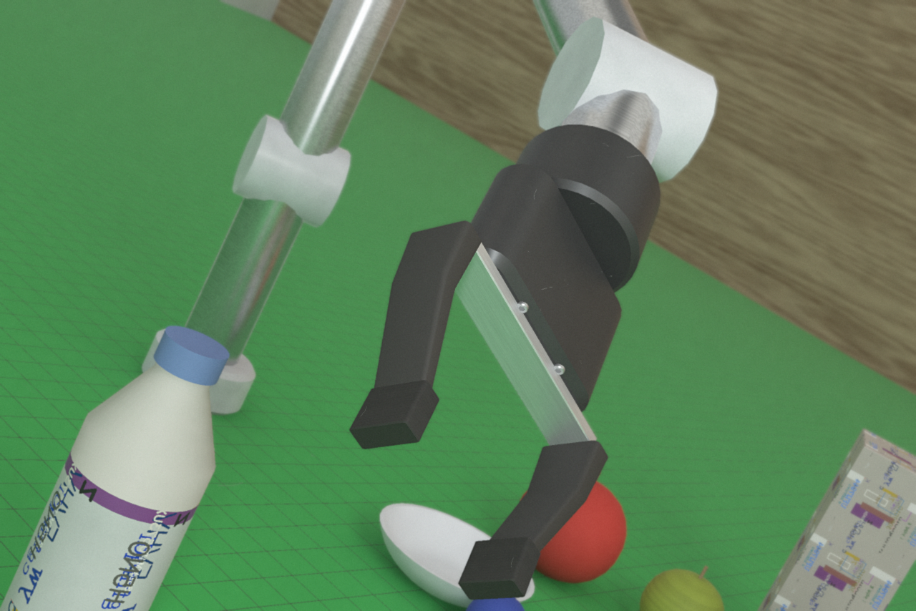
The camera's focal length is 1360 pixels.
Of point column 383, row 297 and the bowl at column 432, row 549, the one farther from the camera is point column 383, row 297.
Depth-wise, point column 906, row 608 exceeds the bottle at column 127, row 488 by 825 mm.
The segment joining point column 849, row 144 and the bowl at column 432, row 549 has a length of 2699 mm.
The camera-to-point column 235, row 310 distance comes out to 988 mm.
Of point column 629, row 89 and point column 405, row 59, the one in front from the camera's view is point column 629, row 89.
